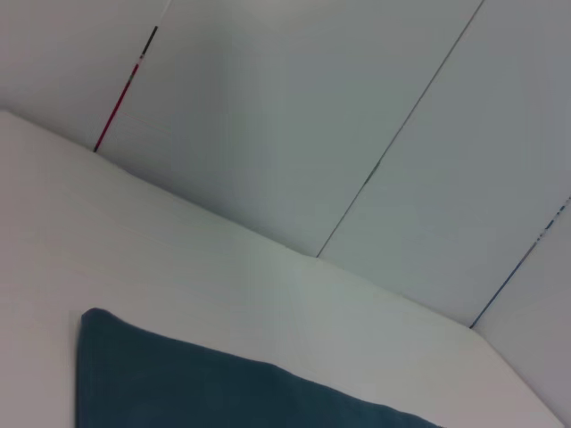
**Question:** What distance is there between the spot at 387,289 and the shirt at 179,383? Report lengths in centimeters.
**Answer:** 64

**Question:** What distance is there between the spot at 400,18 and the spot at 346,188? Report lengths in centimeters.
**Answer:** 27

**Question:** What distance is there between the spot at 442,292 and the spot at 227,169? Report lengths in centimeters.
**Answer:** 48

**Question:** What distance is there between the spot at 542,49 and the spot at 566,409? Report lengths in centimeters.
**Answer:** 59

